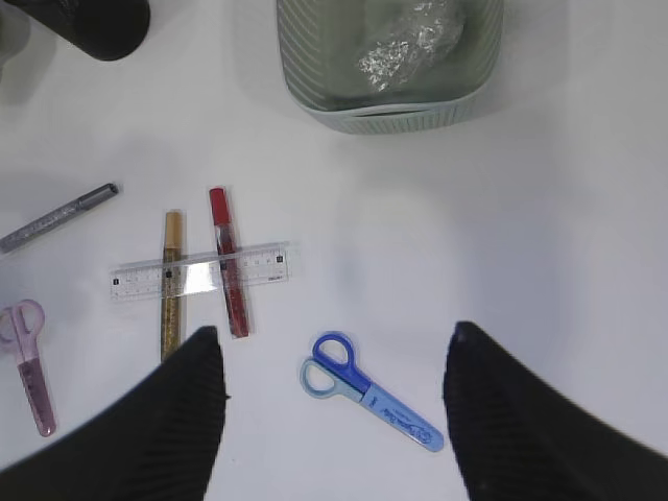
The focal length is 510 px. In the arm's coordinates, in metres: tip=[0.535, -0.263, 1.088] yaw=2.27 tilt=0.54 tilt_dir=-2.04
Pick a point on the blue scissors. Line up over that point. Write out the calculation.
Blue scissors: pixel (353, 385)
Where the gripper would land: (407, 285)
Gap right in the picture ≈ -0.043 m
Gap up in the picture ≈ -0.079 m
Picture right, in the arm's axes = (cos(yaw), sin(yaw)) = (cos(2.27), sin(2.27)) = (-0.644, 0.765)
Picture up, in the arm's axes = (-sin(yaw), cos(yaw)) = (-0.765, -0.644)
Move = gap right × picture right + gap up × picture up = -0.043 × (-0.644, 0.765) + (-0.079) × (-0.765, -0.644) = (0.088, 0.018) m
Goal = tip + move = (0.535, -0.263) + (0.088, 0.018) = (0.623, -0.245) m
Length of the move = √(0.088² + 0.018²) = 0.090 m
Lined up before the move (within 0.02 m)? 0.090 ≥ 0.02, so no
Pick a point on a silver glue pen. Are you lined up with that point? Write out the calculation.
Silver glue pen: pixel (66, 213)
Where the gripper would land: (407, 285)
Gap right in the picture ≈ -0.312 m
Gap up in the picture ≈ 0.065 m
Picture right, in the arm's axes = (cos(yaw), sin(yaw)) = (cos(2.27), sin(2.27)) = (-0.644, 0.765)
Picture up, in the arm's axes = (-sin(yaw), cos(yaw)) = (-0.765, -0.644)
Move = gap right × picture right + gap up × picture up = -0.312 × (-0.644, 0.765) + 0.065 × (-0.765, -0.644) = (0.151, -0.281) m
Goal = tip + move = (0.535, -0.263) + (0.151, -0.281) = (0.686, -0.544) m
Length of the move = √(0.151² + (-0.281)²) = 0.319 m
Lined up (within 0.02 m)? 0.319 ≥ 0.02, so no
